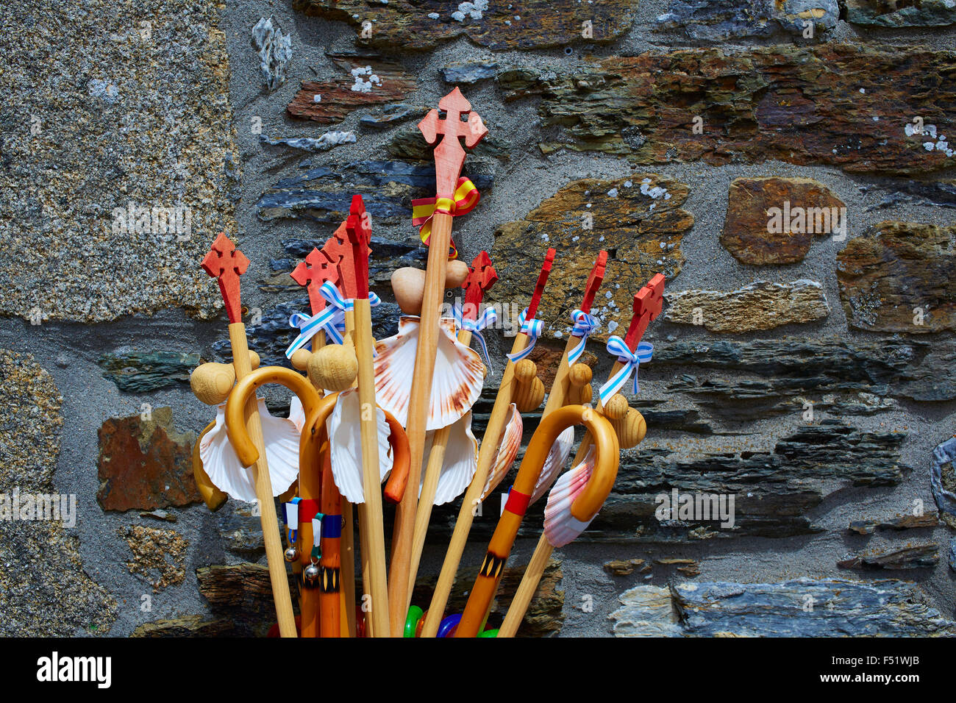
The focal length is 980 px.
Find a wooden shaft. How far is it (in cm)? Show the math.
Position in the image: (420, 416)
Edge pixels: (394, 634), (443, 212)
Apparent size = √((443 − 394)² + (634 − 212)²) = 425 px
True size ≈ 44.8 cm
Distance = focal length × true size / apparent size = 980 × 44.8 / 425 = 103.3 cm
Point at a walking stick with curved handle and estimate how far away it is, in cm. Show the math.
Position in the image: (525, 492)
Edge pixels: (454, 635), (599, 415)
Apparent size = √((599 − 454)² + (635 − 415)²) = 263 px
True size ≈ 27.0 cm
Distance = focal length × true size / apparent size = 980 × 27.0 / 263 = 100.6 cm
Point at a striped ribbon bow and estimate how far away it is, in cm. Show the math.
Position in the image: (324, 318)
Edge pixels: (286, 349), (373, 293)
Apparent size = √((373 − 286)² + (349 − 293)²) = 103 px
True size ≈ 10.5 cm
Distance = focal length × true size / apparent size = 980 × 10.5 / 103 = 99.9 cm
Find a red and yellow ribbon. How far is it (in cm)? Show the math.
Position in the image: (446, 207)
Edge pixels: (418, 226), (475, 187)
Apparent size = √((475 − 418)² + (226 − 187)²) = 69 px
True size ≈ 7.7 cm
Distance = focal length × true size / apparent size = 980 × 7.7 / 69 = 109.4 cm
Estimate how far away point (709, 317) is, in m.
1.256
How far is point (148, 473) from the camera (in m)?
1.231
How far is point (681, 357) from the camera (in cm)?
125.1
